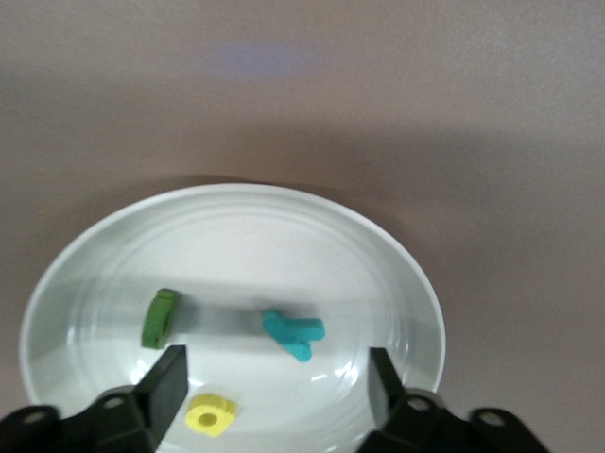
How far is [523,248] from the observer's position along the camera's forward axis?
0.193 meters

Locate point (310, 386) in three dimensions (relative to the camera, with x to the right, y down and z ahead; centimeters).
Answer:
(0.3, 9.2, 21.2)

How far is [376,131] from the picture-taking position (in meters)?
0.163

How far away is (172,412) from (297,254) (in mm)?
84

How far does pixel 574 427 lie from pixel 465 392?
0.306 feet

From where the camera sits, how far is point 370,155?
16.7 cm

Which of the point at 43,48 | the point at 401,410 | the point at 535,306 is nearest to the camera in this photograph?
the point at 401,410

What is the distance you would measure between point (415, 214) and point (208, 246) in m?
0.101

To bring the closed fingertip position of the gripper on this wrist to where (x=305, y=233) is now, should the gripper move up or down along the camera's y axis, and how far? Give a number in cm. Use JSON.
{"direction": "up", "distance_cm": 5.7}

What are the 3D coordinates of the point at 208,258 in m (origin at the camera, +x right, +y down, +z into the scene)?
(-0.046, 0.014, 0.174)

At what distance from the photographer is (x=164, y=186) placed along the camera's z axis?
0.164 m

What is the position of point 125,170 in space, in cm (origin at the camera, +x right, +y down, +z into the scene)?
(-7.9, -2.5, 16.0)

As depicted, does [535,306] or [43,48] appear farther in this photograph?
[535,306]

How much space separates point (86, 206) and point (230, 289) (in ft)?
0.249

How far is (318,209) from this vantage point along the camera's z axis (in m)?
0.155

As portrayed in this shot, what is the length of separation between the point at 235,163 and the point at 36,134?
83 millimetres

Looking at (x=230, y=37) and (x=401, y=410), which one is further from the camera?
(x=230, y=37)

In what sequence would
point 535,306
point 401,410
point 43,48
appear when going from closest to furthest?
1. point 401,410
2. point 43,48
3. point 535,306

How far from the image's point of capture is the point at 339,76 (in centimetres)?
15.3

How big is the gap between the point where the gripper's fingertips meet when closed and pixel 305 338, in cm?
2.7

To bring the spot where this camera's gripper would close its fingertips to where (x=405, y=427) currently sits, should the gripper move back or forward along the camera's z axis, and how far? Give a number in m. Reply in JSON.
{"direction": "back", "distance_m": 0.066}

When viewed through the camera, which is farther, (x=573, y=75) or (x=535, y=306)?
(x=535, y=306)

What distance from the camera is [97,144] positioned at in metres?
0.155

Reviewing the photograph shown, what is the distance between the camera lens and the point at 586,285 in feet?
0.675

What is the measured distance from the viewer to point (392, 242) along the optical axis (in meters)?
0.155

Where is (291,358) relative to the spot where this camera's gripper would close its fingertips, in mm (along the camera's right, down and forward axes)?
(3, 13, 39)

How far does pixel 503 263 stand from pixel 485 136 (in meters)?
0.071
